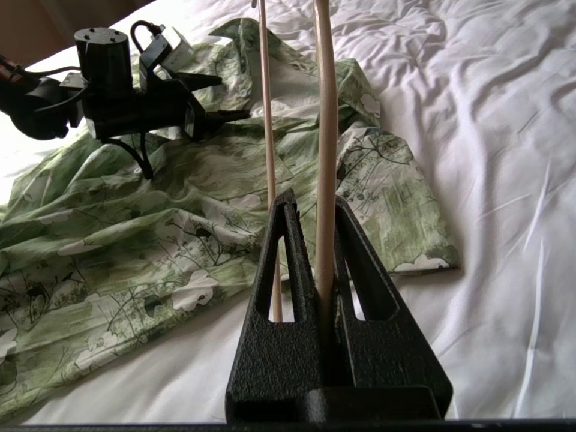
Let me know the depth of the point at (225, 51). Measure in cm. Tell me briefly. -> Somewhere near 61.8 centimetres.
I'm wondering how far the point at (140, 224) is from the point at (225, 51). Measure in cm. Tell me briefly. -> Straight line: 34.2 centimetres.
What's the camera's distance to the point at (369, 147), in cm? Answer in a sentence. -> I'd say 41.2 centimetres.
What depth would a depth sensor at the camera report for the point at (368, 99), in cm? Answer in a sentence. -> I'd say 47.2 centimetres.
